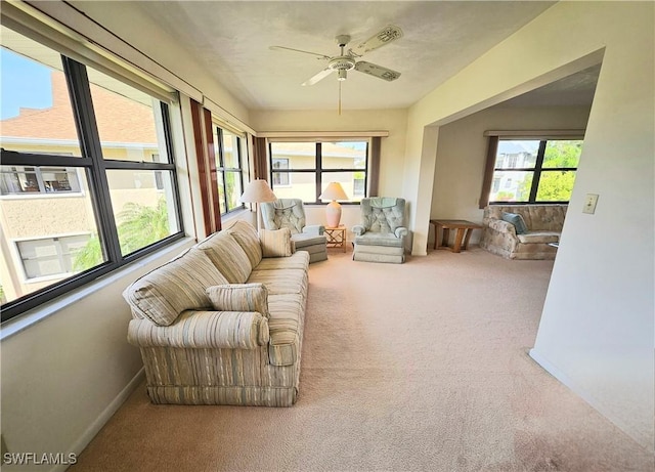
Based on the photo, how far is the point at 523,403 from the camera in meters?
1.51

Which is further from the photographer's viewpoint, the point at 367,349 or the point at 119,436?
the point at 367,349

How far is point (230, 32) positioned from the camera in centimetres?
189

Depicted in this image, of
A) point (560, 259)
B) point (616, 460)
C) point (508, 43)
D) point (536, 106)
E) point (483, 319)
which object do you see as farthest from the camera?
point (536, 106)

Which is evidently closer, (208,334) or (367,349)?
(208,334)

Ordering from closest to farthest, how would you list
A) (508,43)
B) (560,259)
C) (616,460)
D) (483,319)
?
(616,460)
(560,259)
(508,43)
(483,319)

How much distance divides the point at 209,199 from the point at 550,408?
319cm

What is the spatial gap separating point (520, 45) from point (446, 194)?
9.51 feet

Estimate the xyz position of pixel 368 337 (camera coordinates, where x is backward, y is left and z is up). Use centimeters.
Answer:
(-214, -35, -86)

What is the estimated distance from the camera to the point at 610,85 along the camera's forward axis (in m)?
1.34

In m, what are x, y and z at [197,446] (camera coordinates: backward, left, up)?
(-1.27, 0.66, -1.07)

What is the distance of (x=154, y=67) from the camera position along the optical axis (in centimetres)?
173

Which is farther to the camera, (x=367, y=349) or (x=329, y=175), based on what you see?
(x=329, y=175)

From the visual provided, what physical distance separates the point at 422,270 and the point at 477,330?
1.40 metres

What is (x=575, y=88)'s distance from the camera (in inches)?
127

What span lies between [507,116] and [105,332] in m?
5.73

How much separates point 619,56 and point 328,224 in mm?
3724

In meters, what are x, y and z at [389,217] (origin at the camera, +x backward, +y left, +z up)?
(-4.25, -1.05, 0.31)

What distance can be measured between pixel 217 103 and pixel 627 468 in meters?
4.14

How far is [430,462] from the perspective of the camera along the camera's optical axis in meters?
1.21

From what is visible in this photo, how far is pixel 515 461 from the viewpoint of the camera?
3.97 feet

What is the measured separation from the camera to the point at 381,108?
4.28 m

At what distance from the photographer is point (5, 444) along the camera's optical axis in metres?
0.96
